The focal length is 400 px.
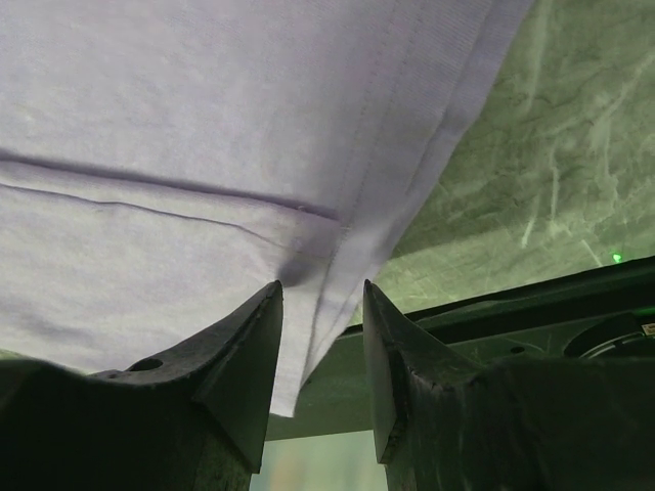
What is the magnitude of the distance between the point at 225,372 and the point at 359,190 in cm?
7.6

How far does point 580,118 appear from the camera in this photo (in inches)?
4.30

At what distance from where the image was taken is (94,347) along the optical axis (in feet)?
0.777

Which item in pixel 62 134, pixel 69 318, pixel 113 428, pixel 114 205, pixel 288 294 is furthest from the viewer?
pixel 69 318

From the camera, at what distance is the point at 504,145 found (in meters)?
0.117

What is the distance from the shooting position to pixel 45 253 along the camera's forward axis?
6.87 inches

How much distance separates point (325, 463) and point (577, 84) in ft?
1.169

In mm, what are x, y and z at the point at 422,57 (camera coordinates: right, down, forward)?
(22, -47, 101)

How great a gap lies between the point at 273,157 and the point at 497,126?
67 mm

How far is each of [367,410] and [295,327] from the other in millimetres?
102

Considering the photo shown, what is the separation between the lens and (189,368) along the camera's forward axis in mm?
73

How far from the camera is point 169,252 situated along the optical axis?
166mm

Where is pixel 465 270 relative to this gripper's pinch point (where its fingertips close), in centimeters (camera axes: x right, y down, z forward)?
(5.7, -0.8, 1.0)

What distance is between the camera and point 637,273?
0.151 m

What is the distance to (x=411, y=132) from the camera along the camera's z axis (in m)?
0.117

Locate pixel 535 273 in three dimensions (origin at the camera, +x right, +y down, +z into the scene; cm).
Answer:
(7.8, 1.2, 15.7)

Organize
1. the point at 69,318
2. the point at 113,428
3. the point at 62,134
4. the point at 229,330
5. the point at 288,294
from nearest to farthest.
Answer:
the point at 113,428
the point at 229,330
the point at 62,134
the point at 288,294
the point at 69,318

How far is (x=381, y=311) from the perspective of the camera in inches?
4.37

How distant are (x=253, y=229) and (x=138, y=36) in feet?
0.234

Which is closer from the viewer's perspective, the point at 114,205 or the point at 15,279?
the point at 114,205

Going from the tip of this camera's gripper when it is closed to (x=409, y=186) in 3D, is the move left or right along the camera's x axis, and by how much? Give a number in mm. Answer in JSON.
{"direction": "right", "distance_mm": 30}

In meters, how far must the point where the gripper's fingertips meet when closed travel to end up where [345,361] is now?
0.084

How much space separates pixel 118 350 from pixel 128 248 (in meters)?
0.102

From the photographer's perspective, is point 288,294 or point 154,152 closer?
point 154,152

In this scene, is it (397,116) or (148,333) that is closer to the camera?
(397,116)

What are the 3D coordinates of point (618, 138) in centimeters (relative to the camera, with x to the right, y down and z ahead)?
(8.0, -3.0, 11.2)

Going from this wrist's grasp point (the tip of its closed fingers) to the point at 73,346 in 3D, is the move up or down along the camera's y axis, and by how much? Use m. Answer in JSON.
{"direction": "down", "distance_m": 0.043}
